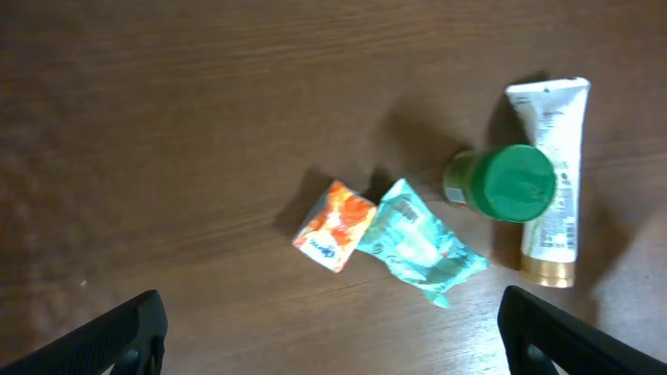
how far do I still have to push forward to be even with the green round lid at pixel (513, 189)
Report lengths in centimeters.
Roughly 18.3 centimeters
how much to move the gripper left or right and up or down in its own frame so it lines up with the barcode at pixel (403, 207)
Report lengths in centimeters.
6.8 centimeters to the right and 9.0 centimeters down
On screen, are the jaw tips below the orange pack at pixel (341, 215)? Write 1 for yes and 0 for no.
1
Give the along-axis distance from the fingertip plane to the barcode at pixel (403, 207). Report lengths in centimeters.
Roughly 21.7 centimeters
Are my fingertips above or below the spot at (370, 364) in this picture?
Above
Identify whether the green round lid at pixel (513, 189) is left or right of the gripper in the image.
Right
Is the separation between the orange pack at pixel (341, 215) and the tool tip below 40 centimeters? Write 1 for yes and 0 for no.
1
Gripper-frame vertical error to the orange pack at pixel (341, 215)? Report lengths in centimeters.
9.0 centimeters down
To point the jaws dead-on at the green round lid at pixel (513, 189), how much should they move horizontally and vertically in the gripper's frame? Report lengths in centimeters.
15.1 centimeters to the right and 5.3 centimeters down
